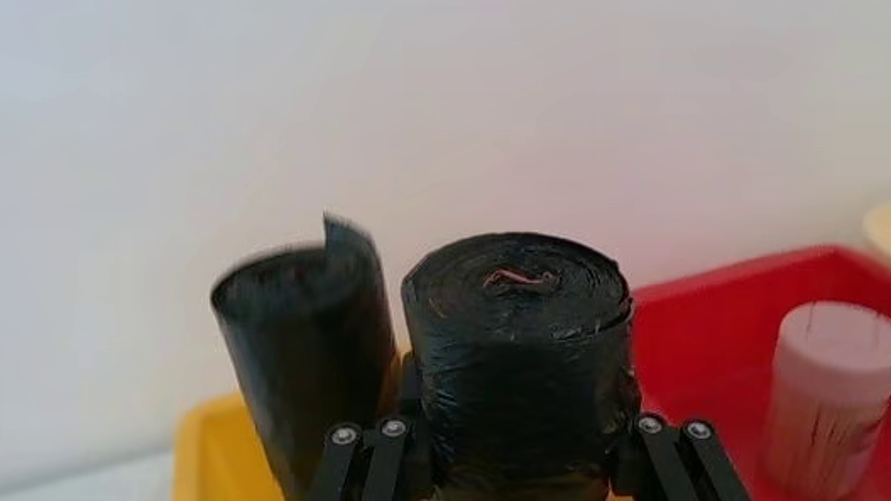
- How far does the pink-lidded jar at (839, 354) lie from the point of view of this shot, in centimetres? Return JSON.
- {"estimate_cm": 27.5}
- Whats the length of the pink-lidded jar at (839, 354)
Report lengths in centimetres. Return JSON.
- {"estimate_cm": 9.0}
